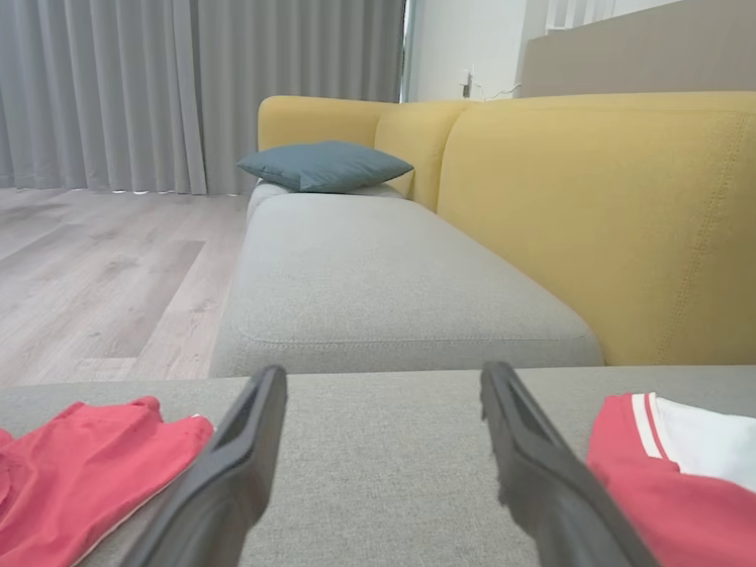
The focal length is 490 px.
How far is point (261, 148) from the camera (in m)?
2.746
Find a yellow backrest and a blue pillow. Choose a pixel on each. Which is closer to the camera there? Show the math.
Yellow backrest: at (678, 206), depth ≈ 64.5 cm
Blue pillow: at (333, 166), depth ≈ 167.8 cm
Comparison: 64.5 < 167.8
Closer to the camera: yellow backrest
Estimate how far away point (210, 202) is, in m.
3.274
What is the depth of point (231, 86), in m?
3.329
